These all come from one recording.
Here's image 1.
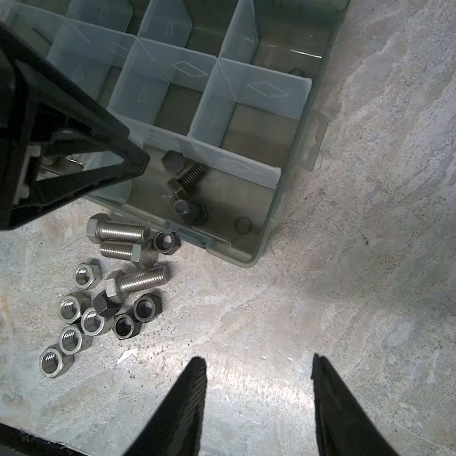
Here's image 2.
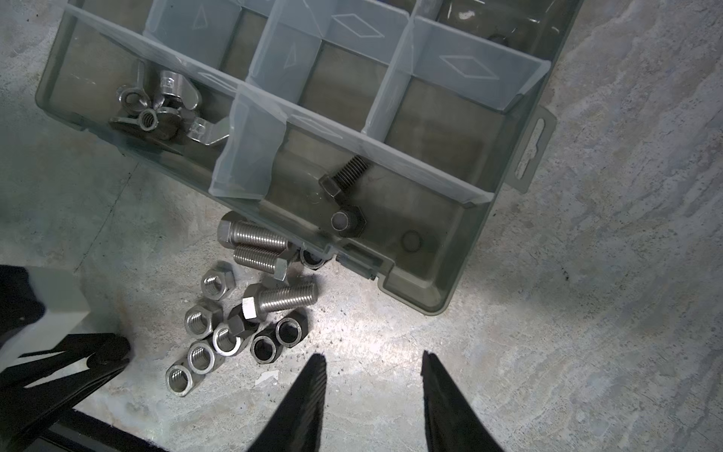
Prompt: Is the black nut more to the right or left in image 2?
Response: left

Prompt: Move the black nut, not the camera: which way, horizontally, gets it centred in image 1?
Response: right

